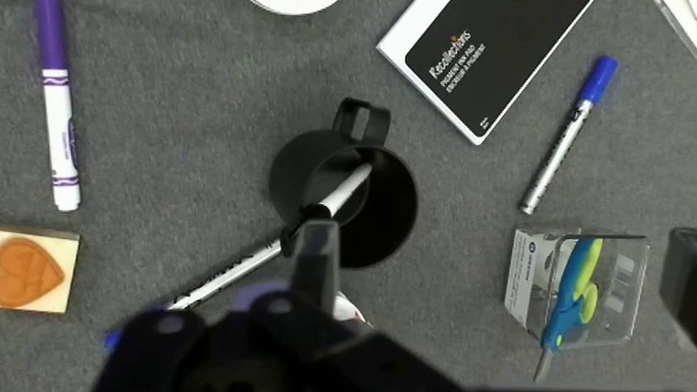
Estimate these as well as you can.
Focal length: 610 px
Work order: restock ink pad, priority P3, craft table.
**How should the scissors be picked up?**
By the handles

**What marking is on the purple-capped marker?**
It has purple wavy bands around its white barrel.

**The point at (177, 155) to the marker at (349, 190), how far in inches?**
approx. 5.1 inches

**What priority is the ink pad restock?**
Priority P3

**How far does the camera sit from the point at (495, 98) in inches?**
approx. 19.7 inches

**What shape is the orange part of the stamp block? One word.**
Heart

